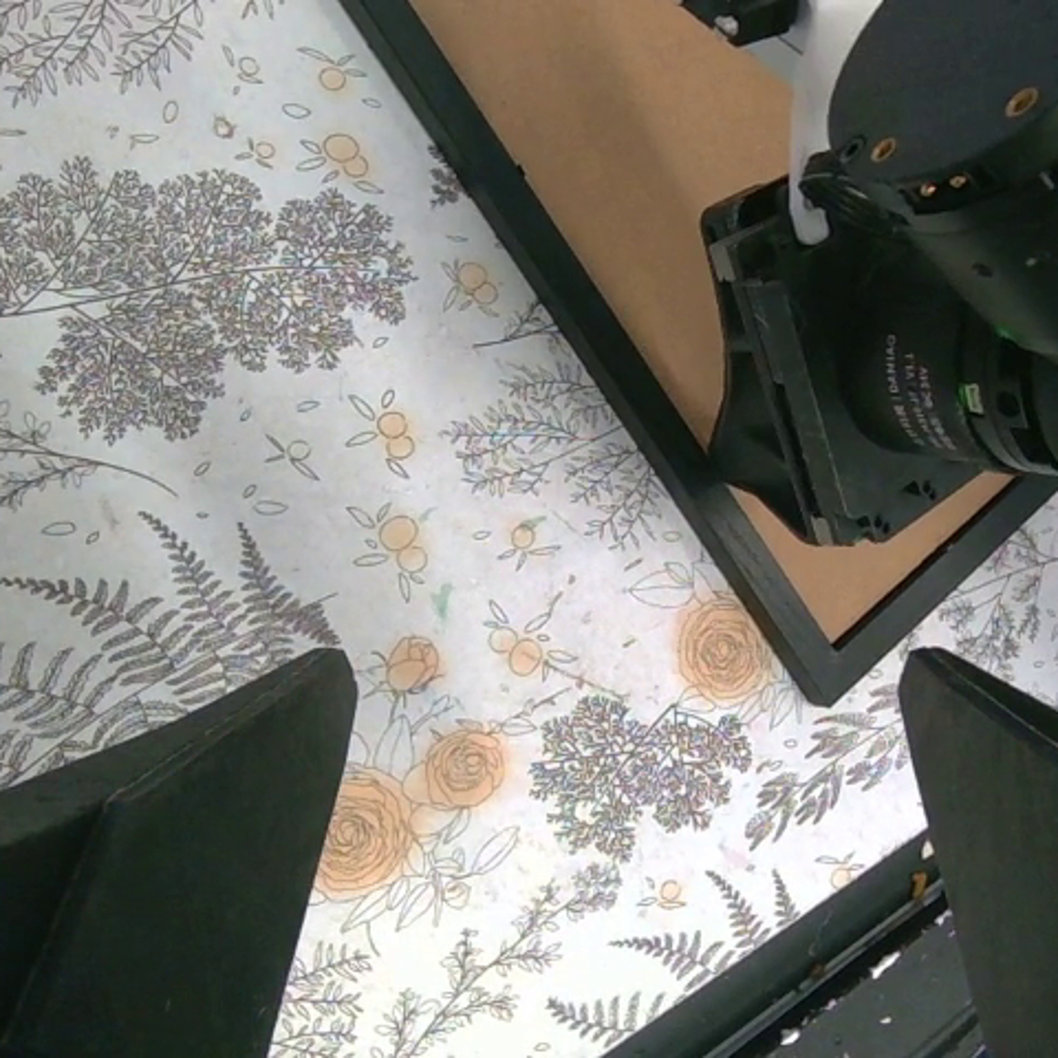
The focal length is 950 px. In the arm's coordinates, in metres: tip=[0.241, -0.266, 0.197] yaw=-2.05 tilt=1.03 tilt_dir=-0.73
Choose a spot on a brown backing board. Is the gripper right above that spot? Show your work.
Brown backing board: at (585, 89)
Spot straight below the gripper: (426, 646)
Error right in the picture ≈ 0.050 m
Error up in the picture ≈ 0.205 m
Picture right, in the arm's axes = (cos(yaw), sin(yaw)) = (cos(-2.05), sin(-2.05)) = (-0.461, -0.887)
Picture up, in the arm's axes = (-sin(yaw), cos(yaw)) = (0.887, -0.461)
Move = error right × picture right + error up × picture up = 0.050 × (-0.461, -0.887) + 0.205 × (0.887, -0.461) = (0.159, -0.139) m
Target = tip + move = (0.241, -0.266) + (0.159, -0.139) = (0.400, -0.405) m
Length of the move = √(0.159² + (-0.139)²) = 0.211 m
Lined up (within 0.02 m)? 0.211 ≥ 0.02, so no
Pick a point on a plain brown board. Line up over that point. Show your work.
Plain brown board: at (638, 115)
Spot straight below the gripper: (426, 646)
Error right in the picture ≈ 0.071 m
Error up in the picture ≈ 0.198 m
Picture right, in the arm's axes = (cos(yaw), sin(yaw)) = (cos(-2.05), sin(-2.05)) = (-0.461, -0.887)
Picture up, in the arm's axes = (-sin(yaw), cos(yaw)) = (0.887, -0.461)
Move = error right × picture right + error up × picture up = 0.071 × (-0.461, -0.887) + 0.198 × (0.887, -0.461) = (0.143, -0.154) m
Target = tip + move = (0.241, -0.266) + (0.143, -0.154) = (0.384, -0.420) m
Length of the move = √(0.143² + (-0.154)²) = 0.210 m
Lined up to begin with (within 0.02 m)? 0.210 ≥ 0.02, so no
